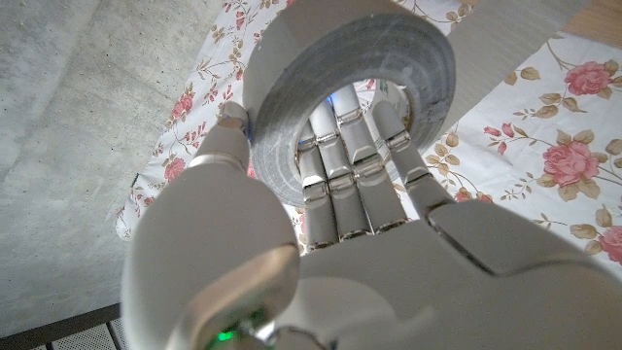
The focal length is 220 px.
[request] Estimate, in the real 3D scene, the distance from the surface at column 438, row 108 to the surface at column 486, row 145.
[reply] 314 mm
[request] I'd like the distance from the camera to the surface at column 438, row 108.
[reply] 123 mm
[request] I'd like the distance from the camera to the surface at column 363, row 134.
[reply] 114 mm
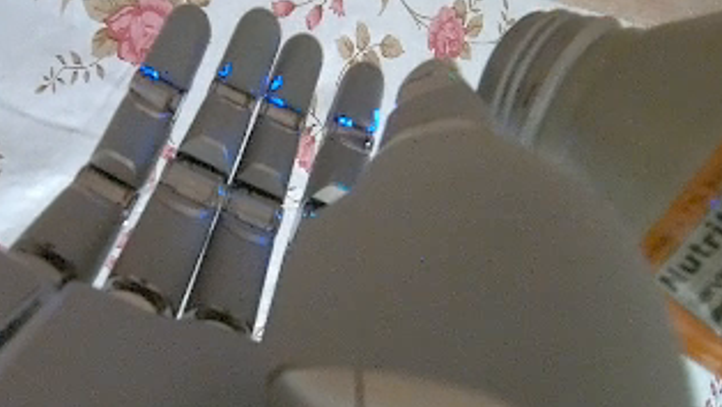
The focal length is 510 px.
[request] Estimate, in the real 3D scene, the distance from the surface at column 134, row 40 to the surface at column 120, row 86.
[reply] 34 mm
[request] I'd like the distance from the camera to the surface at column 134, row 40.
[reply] 363 mm
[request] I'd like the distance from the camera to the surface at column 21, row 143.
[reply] 326 mm
